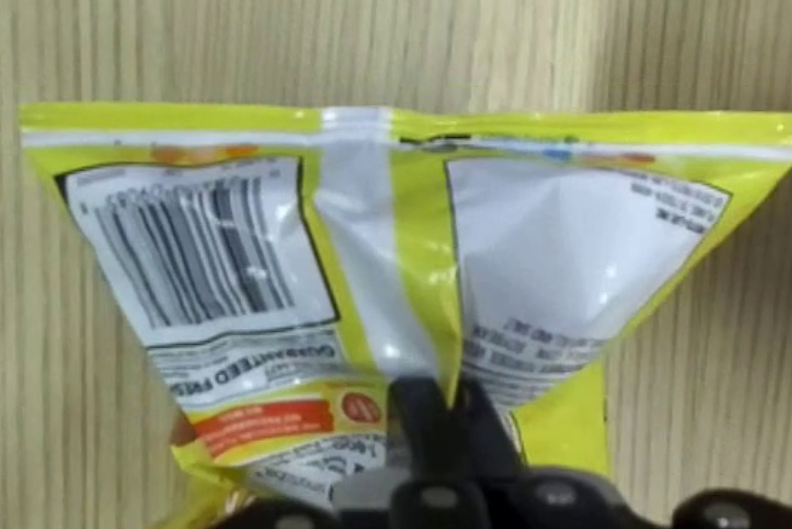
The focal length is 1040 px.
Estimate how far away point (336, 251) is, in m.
0.158
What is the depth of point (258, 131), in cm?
15.2
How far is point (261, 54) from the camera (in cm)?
25.1
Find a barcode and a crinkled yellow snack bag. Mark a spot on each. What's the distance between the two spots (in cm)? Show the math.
Barcode: pixel (193, 254), depth ~ 16.1 cm
Crinkled yellow snack bag: pixel (345, 247), depth ~ 15.8 cm
Gap in the image plane ~ 2.3 cm
Depth gap = 16.1 - 15.8 = 0.3 cm
Distance = sqrt(gap in the image plane**2 + depth gap**2) = sqrt(2.3**2 + 0.3**2) = 2.3 cm
